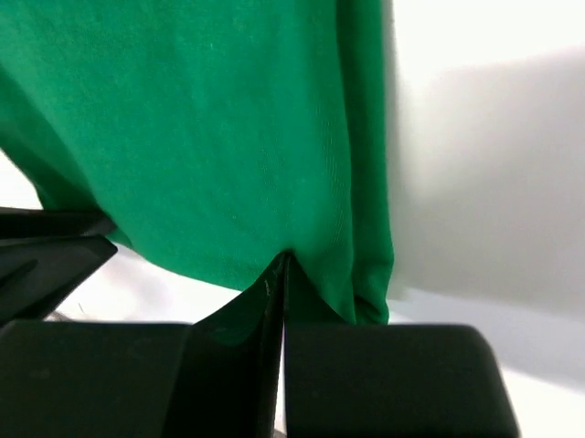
**Quick one: depth of the hem located at column 245, row 273? Tell me briefly.**
Maybe 6.9 inches.

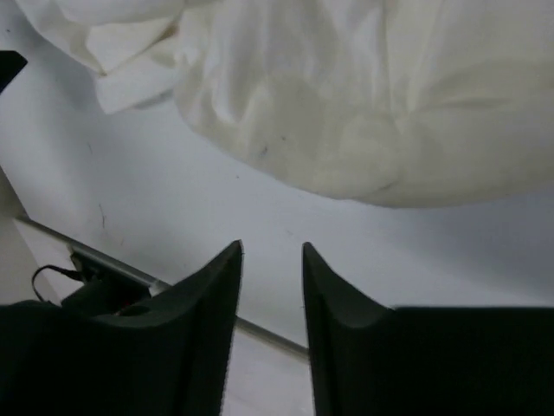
**Quick one: depth of the bunched white shirt located at column 363, row 104? Tell me briefly.**
Maybe 6.7 inches.

